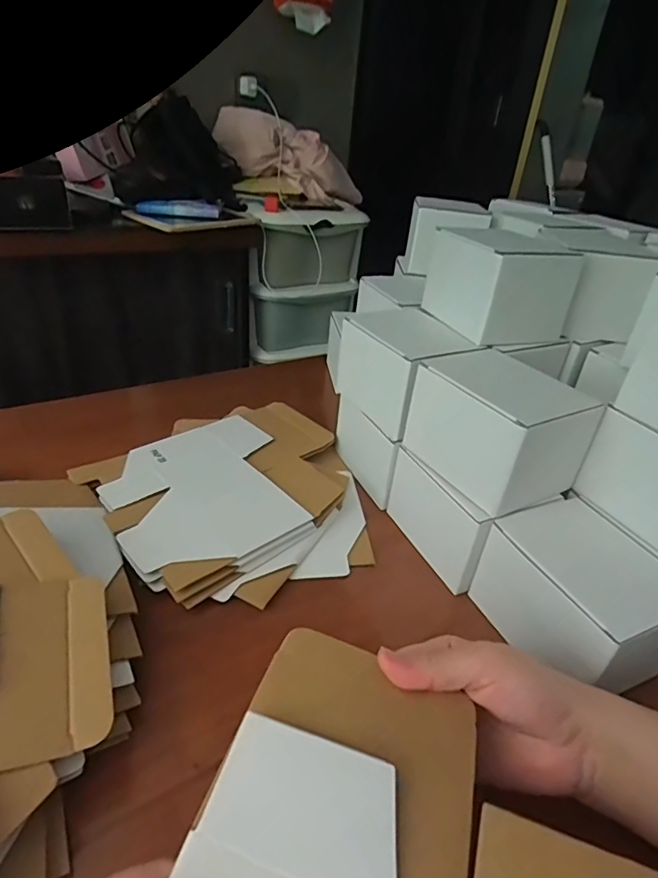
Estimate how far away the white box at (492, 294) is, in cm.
49.5
